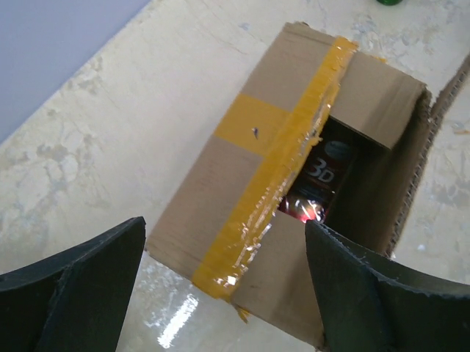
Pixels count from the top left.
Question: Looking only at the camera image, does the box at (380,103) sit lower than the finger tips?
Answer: No.

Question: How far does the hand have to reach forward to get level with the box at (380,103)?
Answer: 134 millimeters.

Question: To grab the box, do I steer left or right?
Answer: Right.

